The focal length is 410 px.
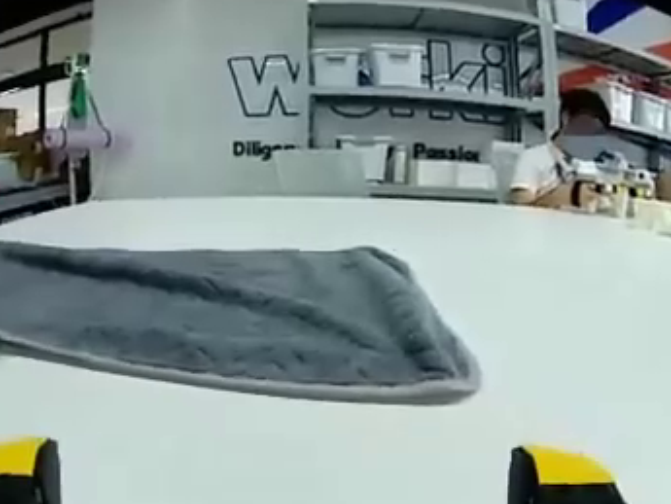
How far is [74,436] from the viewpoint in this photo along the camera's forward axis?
6.58 inches

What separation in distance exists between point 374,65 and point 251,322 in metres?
2.114

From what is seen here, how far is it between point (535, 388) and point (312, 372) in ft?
0.483

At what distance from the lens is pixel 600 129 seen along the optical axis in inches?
55.42

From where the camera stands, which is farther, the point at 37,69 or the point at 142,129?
the point at 37,69

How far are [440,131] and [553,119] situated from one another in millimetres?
872

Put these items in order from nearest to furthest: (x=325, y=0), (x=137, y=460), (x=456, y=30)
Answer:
1. (x=137, y=460)
2. (x=325, y=0)
3. (x=456, y=30)

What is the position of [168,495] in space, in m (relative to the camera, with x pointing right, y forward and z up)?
(-0.069, 0.144, -0.106)

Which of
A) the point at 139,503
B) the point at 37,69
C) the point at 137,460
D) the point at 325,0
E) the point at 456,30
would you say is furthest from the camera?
the point at 37,69

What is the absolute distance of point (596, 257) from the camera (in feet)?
1.900

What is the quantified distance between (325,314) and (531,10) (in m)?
3.066

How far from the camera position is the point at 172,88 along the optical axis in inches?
103.66

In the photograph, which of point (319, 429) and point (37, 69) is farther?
point (37, 69)

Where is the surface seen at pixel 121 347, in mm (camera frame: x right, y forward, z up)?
(-148, 252, -67)

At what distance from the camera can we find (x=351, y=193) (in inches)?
71.33

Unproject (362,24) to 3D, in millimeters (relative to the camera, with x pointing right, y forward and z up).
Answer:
(222, 2469, 1537)

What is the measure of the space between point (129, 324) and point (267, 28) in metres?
2.886

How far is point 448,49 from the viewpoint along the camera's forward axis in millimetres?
2643

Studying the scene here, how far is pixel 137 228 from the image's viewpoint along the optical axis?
73.9 centimetres

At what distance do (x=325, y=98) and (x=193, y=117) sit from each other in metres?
0.970

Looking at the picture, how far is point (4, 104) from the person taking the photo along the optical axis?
121.05 inches

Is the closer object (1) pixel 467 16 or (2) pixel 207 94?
(1) pixel 467 16

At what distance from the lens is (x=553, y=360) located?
0.880ft
